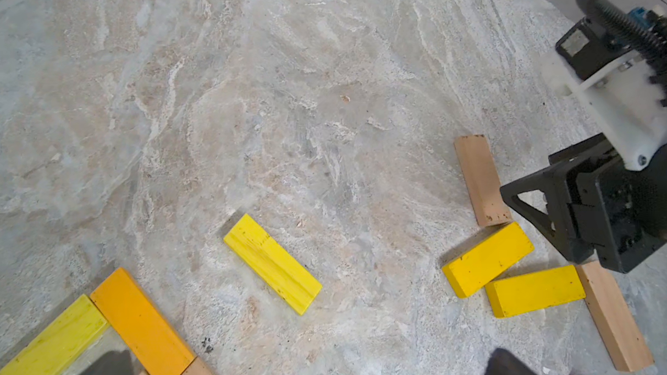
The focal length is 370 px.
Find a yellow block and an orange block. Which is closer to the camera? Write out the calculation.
Yellow block: at (251, 242), depth ≈ 31.2 cm
Orange block: at (119, 297), depth ≈ 28.1 cm
Comparison: 28.1 < 31.2
Closer: orange block
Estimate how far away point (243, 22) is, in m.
0.412
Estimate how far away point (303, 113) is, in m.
0.381
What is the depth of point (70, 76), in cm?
35.6
